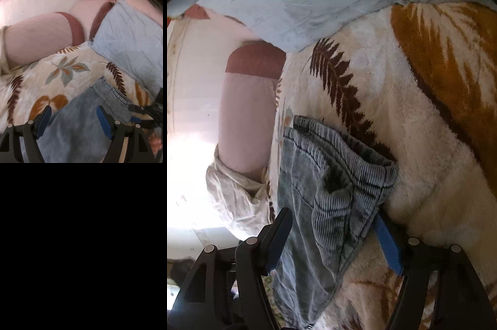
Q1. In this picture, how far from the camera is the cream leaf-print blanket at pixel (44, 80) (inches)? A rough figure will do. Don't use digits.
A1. Ten inches.

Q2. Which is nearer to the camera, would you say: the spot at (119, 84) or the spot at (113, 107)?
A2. The spot at (113, 107).

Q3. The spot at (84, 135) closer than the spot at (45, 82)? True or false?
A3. True.

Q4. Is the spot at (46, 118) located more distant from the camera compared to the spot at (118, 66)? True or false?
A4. False.

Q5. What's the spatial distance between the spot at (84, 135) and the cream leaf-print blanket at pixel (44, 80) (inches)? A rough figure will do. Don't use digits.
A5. Eight inches.

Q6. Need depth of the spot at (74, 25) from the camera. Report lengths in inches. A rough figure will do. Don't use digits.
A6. Fourteen inches.

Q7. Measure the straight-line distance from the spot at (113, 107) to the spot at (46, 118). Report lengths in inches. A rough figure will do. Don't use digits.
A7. Seven inches.

